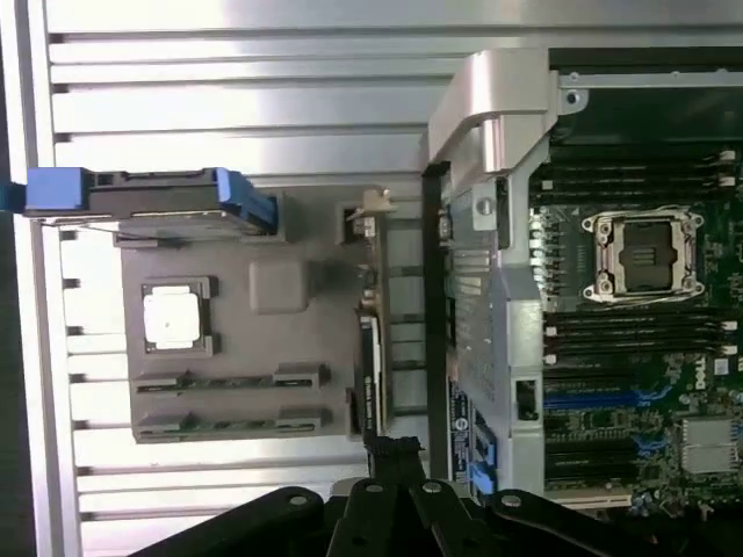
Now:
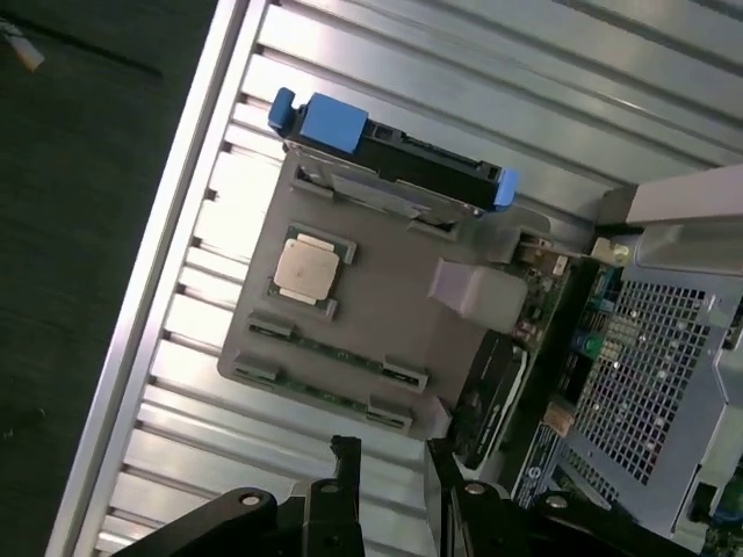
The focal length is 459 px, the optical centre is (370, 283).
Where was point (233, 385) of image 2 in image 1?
[155, 447]
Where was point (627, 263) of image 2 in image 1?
[450, 199]
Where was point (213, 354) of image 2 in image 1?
[125, 426]
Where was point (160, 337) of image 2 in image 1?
[73, 428]
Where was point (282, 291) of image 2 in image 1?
[159, 346]
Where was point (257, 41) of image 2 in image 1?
[55, 131]
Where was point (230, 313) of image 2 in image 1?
[126, 383]
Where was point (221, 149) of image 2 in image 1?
[61, 239]
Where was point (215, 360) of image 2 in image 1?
[129, 431]
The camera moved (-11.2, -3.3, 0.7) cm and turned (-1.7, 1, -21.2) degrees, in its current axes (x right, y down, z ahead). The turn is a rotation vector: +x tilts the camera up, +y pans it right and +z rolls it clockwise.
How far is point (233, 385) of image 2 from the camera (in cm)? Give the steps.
Same point in image 1: (155, 447)
Lens distortion: small
Corrected for the turn = (155, 447) rotated by (1.7, -1, 21.2) degrees = (104, 343)
Shift in x = 104 - 233 = -129 px
Pixels from centre = 104 - 370 = -266 px
Depth = (focal length * move right - pixels from centre * move ahead) / shift = (459 * (-11.2) - (-266) * 0.7) / (-129) = (-5140.8 - (-186.2)) / (-129) = -4954.6 / (-129) = 38.4 cm
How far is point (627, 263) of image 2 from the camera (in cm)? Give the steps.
Same point in image 1: (450, 199)
Lens distortion: small
Corrected for the turn = (450, 199) rotated by (1.7, -1, 21.2) degrees = (470, 219)
Shift in x = 470 - 627 = -157 px
Pixels from centre = 470 - 370 = 100 px
Depth = (focal length * move right - pixels from centre * move ahead) / shift = (459 * (-11.2) - 100 * 0.7) / (-157) = (-5140.8 - 70) / (-157) = -5210.8 / (-157) = 33.2 cm
